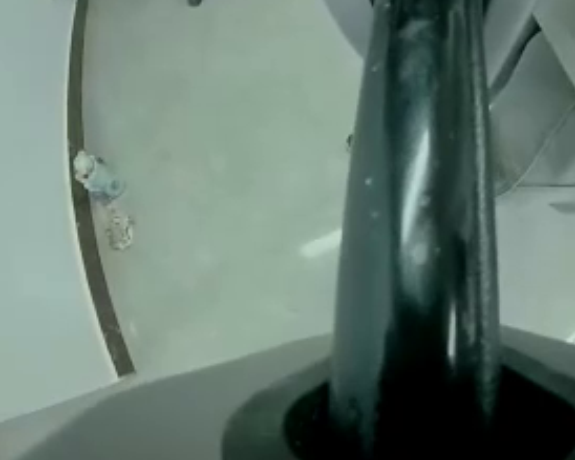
Weighing the spot at pixel column 292, row 200 against the spot at pixel column 267, row 17 for camera distance, the nearer is the spot at pixel column 292, row 200.
From the lens, the spot at pixel column 278, row 135 is about 44.5 inches away.
For the spot at pixel column 175, row 89 versus the spot at pixel column 284, row 240, closer to the camera is the spot at pixel column 284, row 240.
From the viewpoint of this photo, the spot at pixel column 280, row 68 is 46.6 inches away.
The spot at pixel column 219, row 244 has a depth from the camera of 43.0 inches.
A string stretched from the spot at pixel column 284, row 240 to the spot at pixel column 175, row 89 would measure 29.0 inches.
